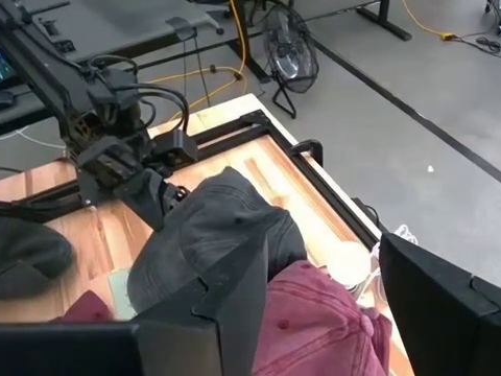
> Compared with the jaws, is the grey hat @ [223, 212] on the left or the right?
left
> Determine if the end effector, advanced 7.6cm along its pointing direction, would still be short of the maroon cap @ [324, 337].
yes
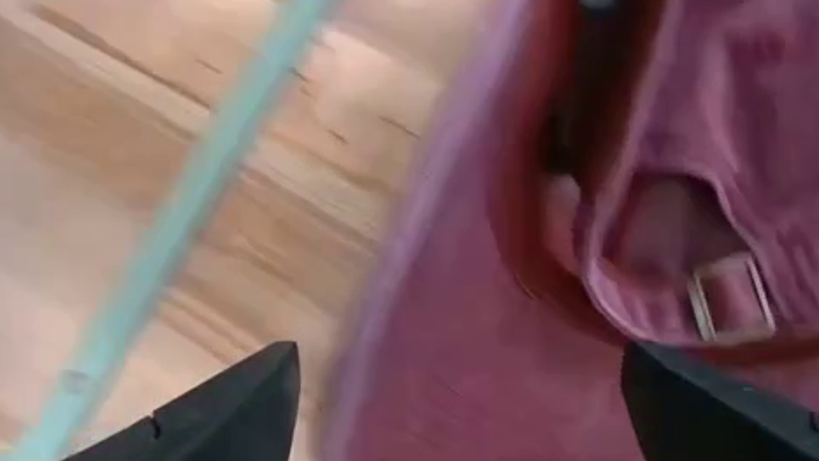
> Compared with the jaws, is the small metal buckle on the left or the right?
right
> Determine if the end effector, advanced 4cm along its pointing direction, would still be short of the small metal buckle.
yes
